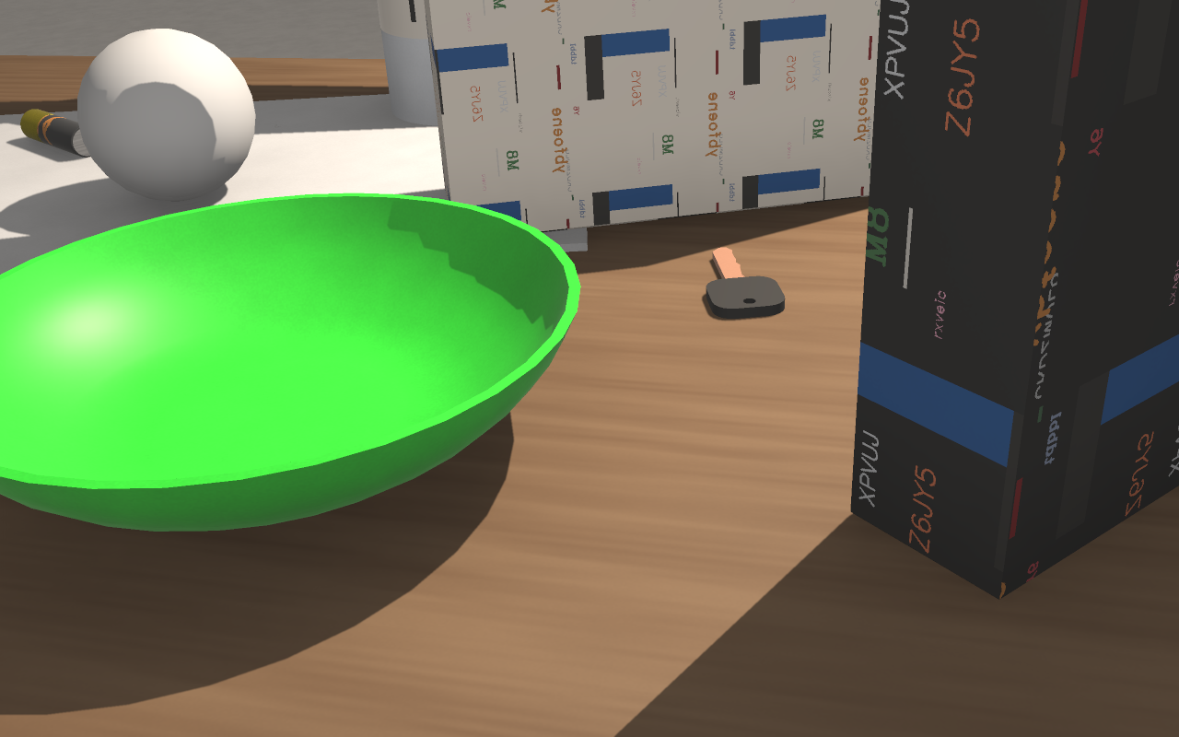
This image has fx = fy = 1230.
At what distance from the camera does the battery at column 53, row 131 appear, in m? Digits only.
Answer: 0.56
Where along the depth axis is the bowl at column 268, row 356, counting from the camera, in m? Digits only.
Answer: 0.37
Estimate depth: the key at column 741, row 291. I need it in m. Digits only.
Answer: 0.39
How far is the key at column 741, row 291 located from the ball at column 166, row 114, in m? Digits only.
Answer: 0.23
